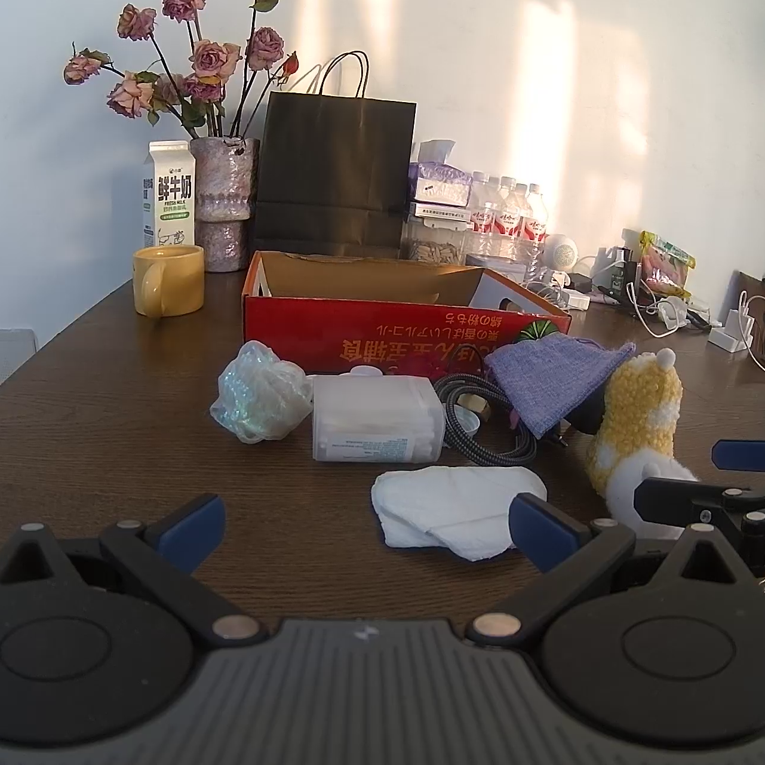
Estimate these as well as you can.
In this image, is the crumpled bag narrower than 5 inches? Yes or no?
Yes.

Measure how far the plastic tub at [377, 419] and the crumpled bag at [259, 392] are from each other. Use inches. Reply in plain English.
approx 3.0 inches

So which is further, the red box or the white cloth? Reply in plain English.
The red box is deeper.

